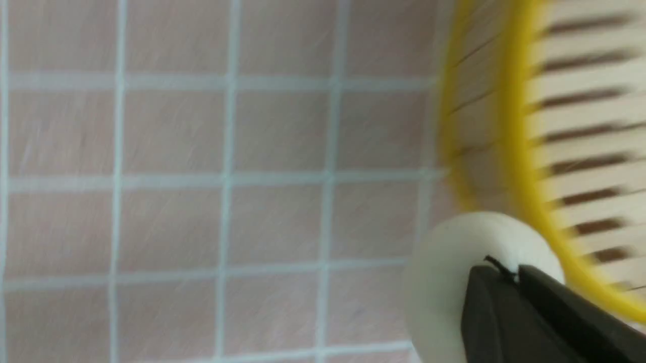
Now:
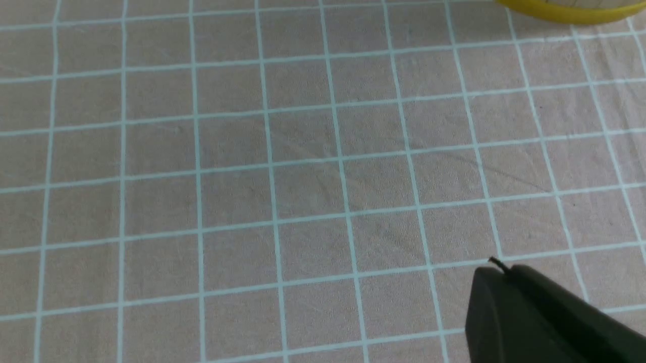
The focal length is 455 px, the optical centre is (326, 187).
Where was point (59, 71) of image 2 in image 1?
out of view
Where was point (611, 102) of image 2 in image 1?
out of view
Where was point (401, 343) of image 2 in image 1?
out of view
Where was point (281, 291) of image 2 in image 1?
out of view
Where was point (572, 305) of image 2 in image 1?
on the gripper
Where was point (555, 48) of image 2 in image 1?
hidden
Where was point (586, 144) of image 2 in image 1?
out of view
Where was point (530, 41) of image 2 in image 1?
hidden
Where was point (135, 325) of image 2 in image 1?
out of view
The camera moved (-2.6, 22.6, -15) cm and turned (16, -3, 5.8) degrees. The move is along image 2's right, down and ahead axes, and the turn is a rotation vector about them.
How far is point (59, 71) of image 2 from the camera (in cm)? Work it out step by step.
Same point in image 1: out of view, so can't triangulate
Depth ≈ 32.0 cm
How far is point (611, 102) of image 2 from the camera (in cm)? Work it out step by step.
Same point in image 1: out of view, so can't triangulate
Depth ≈ 33.0 cm
